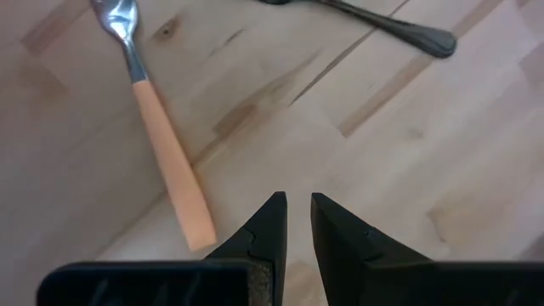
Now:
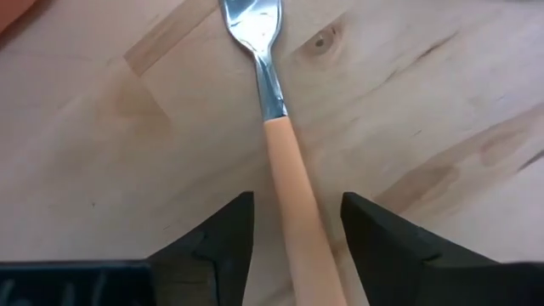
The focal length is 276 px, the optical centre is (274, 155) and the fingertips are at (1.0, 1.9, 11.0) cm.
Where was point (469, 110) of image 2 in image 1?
[260, 71]
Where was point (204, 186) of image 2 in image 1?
[98, 130]
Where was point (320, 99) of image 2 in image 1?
[170, 68]
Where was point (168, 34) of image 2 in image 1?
[55, 25]
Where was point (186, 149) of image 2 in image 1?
[81, 106]
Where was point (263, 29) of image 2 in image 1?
[126, 23]
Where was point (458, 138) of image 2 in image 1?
[256, 88]
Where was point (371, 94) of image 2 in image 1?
[202, 64]
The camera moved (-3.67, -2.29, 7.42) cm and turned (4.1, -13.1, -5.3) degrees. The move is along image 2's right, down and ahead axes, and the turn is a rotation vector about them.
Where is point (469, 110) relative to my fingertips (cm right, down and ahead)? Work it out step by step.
In image 1: (260, 71)
Lens distortion: small
With the camera's turn undone = (260, 71) rotated by (-4.1, 13.1, 5.3) degrees = (330, 93)
Shift in x = 330 - 469 = -139 px
Pixels from centre = 330 - 274 = 56 px
Depth = (focal length * move right - pixels from centre * move ahead) / shift = (276 * (-3.67) - 56 * 7.42) / (-139) = (-1012.92 - 415.52) / (-139) = -1428.44 / (-139) = 10.3 cm
Right of the camera = (x - centre x) * depth / focal length = (469 - 274) * 10.3 / 276 = 7.3 cm
Down from the camera = (y - centre y) * depth / focal length = (110 - 155) * 10.3 / 276 = -1.7 cm
From the fingertips = (right, down, depth) - fingertips = (7.3, -1.7, 10.3) - (1.0, 1.9, 11.0) = (6.3, -3.6, -0.7) cm
Between the fingers? no
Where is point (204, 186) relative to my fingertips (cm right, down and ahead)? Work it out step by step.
In image 1: (98, 130)
Lens distortion: small
With the camera's turn undone = (98, 130) rotated by (-4.1, 13.1, 5.3) degrees = (179, 140)
Shift in y = 140 - 186 = -46 px
Pixels from centre = 140 - 155 = -15 px
Depth = (focal length * move down - pixels from centre * move ahead) / shift = (276 * (-2.29) - (-15) * 7.42) / (-46) = (-632.04 - (-111.3)) / (-46) = -520.74 / (-46) = 11.3 cm
Right of the camera = (x - centre x) * depth / focal length = (204 - 274) * 11.3 / 276 = -2.9 cm
Down from the camera = (y - centre y) * depth / focal length = (186 - 155) * 11.3 / 276 = 1.3 cm
From the fingertips = (right, down, depth) - fingertips = (-2.9, 1.3, 11.3) - (1.0, 1.9, 11.0) = (-3.9, -0.6, 0.3) cm
Between the fingers? maybe
